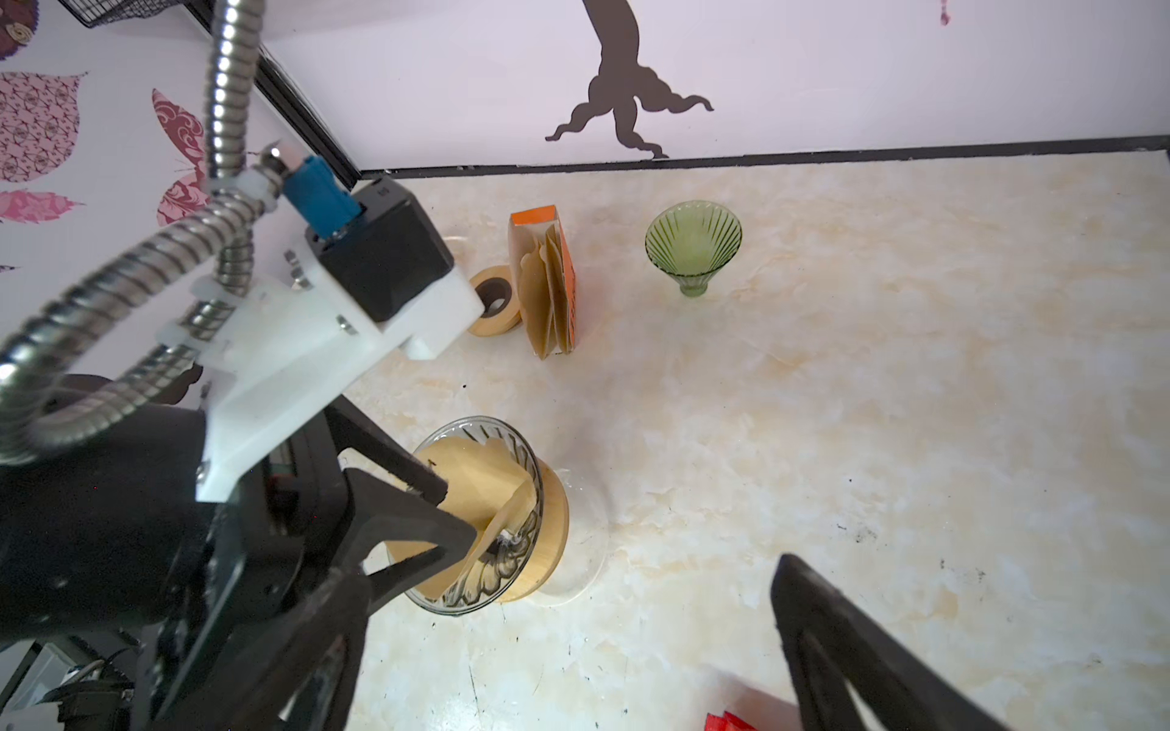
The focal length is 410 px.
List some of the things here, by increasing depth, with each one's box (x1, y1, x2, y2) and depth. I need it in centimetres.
- tan tape roll: [498, 459, 570, 602]; 28.8 cm
- green glass cup: [645, 200, 742, 297]; 45.1 cm
- orange cardboard box: [508, 205, 576, 359]; 45.6 cm

